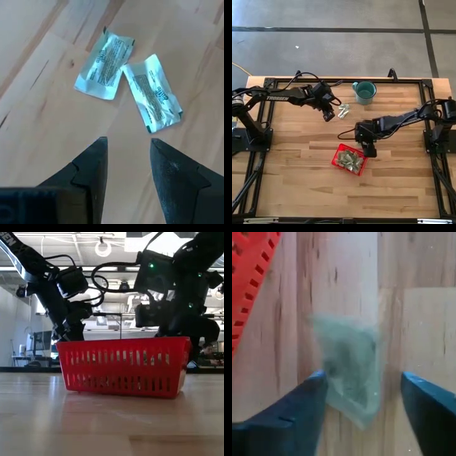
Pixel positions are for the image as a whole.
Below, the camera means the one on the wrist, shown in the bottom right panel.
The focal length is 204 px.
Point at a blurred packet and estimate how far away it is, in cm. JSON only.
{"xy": [349, 372], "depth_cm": 11.1}
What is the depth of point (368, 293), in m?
0.110
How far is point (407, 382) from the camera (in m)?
0.095
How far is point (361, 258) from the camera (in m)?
0.110
